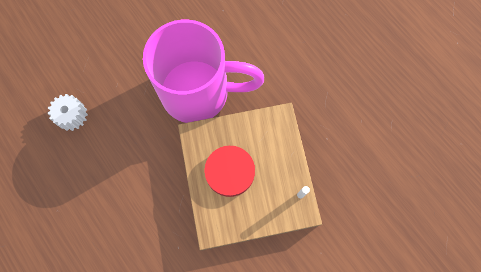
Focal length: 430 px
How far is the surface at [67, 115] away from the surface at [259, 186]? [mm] 203
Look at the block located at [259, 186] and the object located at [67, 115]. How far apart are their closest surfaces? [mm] 99
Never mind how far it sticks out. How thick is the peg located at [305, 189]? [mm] 6
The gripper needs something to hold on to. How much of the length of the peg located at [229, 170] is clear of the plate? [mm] 11
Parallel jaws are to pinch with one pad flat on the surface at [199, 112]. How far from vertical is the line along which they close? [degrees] 90
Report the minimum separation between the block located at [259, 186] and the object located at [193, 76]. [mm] 4
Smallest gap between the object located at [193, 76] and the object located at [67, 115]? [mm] 78
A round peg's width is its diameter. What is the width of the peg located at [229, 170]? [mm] 47
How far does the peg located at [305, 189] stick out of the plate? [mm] 35
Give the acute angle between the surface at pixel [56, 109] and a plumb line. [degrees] 90
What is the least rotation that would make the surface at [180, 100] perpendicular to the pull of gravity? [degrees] 90
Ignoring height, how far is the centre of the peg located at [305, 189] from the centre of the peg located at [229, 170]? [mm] 70
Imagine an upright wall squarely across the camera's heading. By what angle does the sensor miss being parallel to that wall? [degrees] 75
